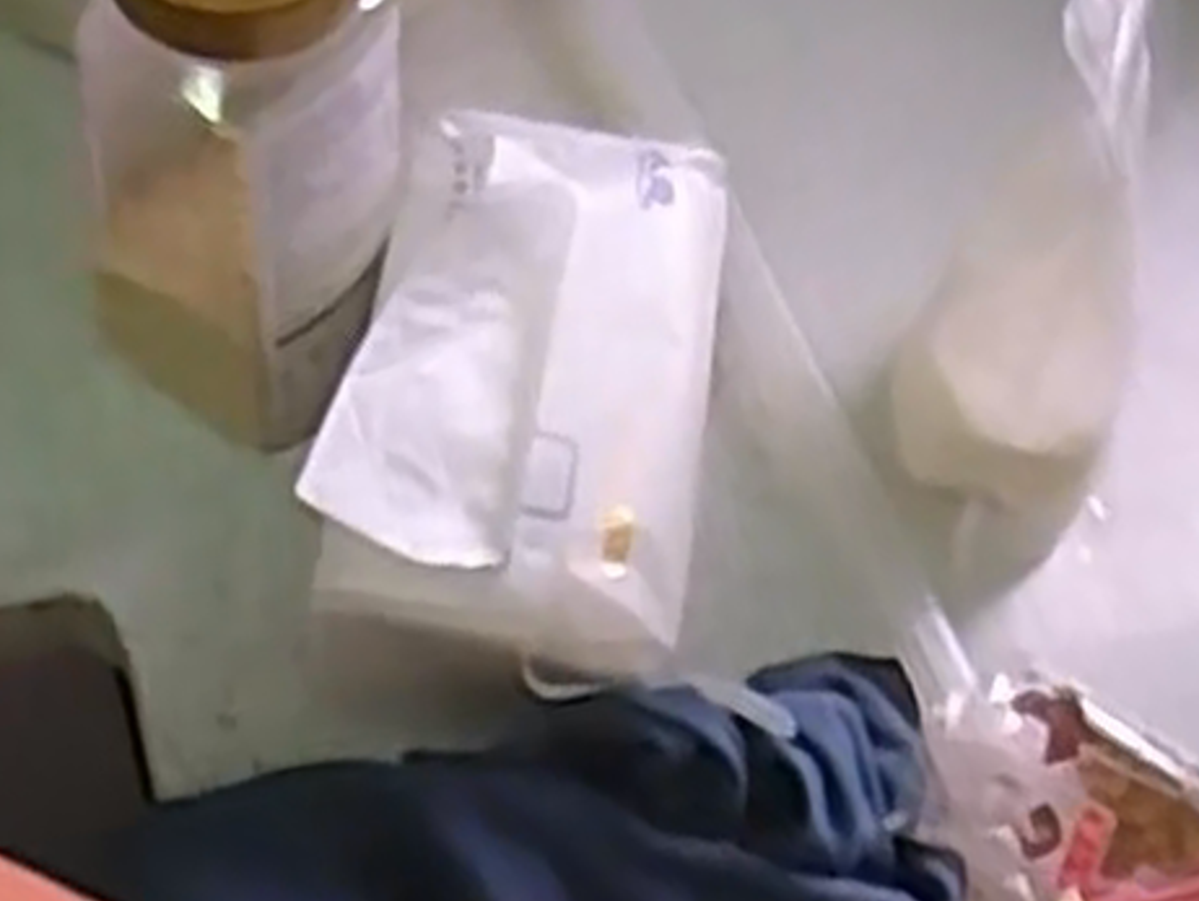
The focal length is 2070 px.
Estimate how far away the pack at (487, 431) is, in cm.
55.2
